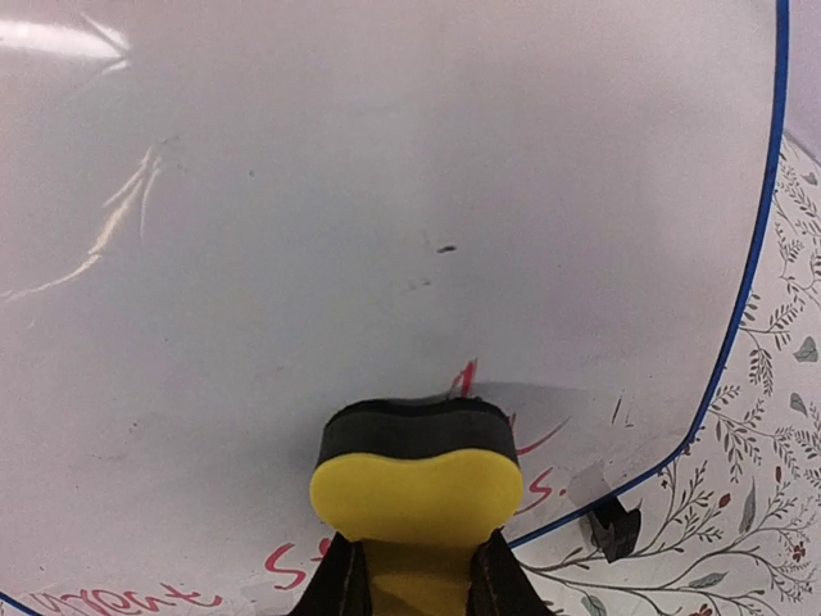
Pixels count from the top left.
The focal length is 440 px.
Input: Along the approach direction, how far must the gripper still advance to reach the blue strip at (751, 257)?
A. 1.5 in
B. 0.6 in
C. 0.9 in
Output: A
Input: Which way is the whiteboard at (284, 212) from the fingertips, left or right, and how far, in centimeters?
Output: left: 2.0 cm
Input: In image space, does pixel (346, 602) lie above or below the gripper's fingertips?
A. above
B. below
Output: B
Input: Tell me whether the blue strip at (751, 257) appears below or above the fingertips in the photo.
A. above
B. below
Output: A
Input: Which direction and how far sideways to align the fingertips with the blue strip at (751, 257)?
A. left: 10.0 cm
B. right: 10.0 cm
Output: B
